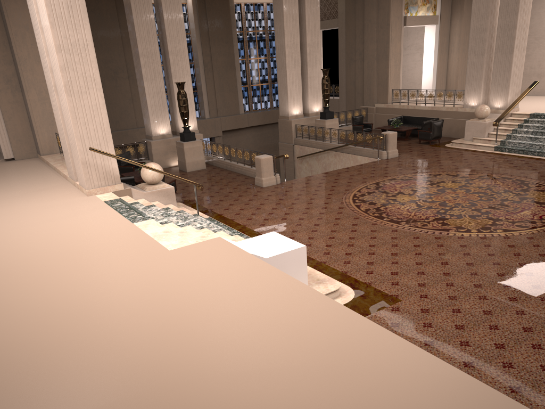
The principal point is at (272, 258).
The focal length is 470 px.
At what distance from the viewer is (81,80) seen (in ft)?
28.7

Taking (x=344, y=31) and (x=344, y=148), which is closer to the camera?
(x=344, y=148)

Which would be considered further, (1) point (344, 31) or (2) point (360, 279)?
(1) point (344, 31)

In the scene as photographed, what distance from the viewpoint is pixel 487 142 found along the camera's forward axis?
1579cm

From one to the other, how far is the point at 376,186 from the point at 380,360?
918cm

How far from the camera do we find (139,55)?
1525 cm

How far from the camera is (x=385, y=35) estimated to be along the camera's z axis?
787 inches

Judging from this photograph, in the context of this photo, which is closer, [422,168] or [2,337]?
[2,337]

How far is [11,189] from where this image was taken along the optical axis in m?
10.5

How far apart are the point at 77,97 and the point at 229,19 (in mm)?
17091

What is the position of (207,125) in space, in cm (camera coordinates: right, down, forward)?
(-333, -677, 2398)

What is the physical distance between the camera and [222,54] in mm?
23665

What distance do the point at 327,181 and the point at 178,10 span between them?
7.95m

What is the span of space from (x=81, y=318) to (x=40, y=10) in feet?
22.1

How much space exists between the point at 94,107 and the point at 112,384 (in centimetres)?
695

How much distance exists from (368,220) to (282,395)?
22.7 feet

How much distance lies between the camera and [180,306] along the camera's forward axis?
15.8 feet

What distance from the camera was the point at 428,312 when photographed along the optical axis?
20.4ft

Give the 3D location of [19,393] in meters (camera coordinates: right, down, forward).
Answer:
(-1.97, 1.06, 3.66)

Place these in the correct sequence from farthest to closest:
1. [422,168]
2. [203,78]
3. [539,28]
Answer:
[203,78] → [539,28] → [422,168]

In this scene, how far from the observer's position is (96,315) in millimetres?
4760

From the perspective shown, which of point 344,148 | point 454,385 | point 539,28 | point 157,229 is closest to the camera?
point 454,385

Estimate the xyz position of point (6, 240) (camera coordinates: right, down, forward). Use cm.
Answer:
(-406, -27, 717)
